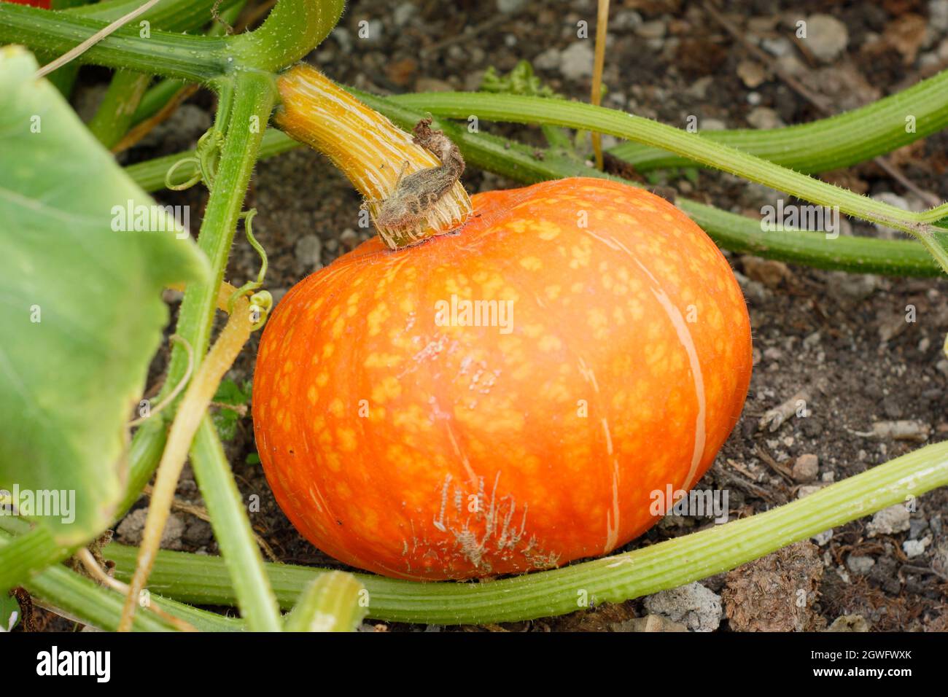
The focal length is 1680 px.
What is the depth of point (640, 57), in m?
0.849
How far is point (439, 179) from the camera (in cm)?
60.2
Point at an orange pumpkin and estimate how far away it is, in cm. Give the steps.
Location: (503, 387)
Edges: (265, 466), (742, 300)
Size in the image = √((742 - 265)² + (466 - 300)²) = 505 px
True size ≈ 17.3 cm
Depth = focal length · true size / size in the image = 1680 · 17.3 / 505 = 57.6 cm
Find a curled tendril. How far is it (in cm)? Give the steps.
Location: (251, 286)
Edges: (250, 208), (256, 328)
Size in the image = √((256 - 250)² + (328 - 208)²) = 120 px
True size ≈ 4.1 cm
Depth = focal length · true size / size in the image = 1680 · 4.1 / 120 = 57.4 cm
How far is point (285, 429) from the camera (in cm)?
58.9
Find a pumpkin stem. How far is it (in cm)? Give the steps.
Location: (376, 158)
Edges: (280, 77), (460, 224)
Size in the image = √((460 - 280)² + (224 - 77)²) = 232 px
True size ≈ 8.5 cm
Depth = focal length · true size / size in the image = 1680 · 8.5 / 232 = 61.6 cm
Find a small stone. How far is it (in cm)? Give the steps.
Location: (776, 592)
Edges: (727, 617), (822, 568)
Size in the image = √((822 - 727)² + (617 - 568)²) = 107 px
True size ≈ 4.0 cm
Depth = focal length · true size / size in the image = 1680 · 4.0 / 107 = 62.8 cm
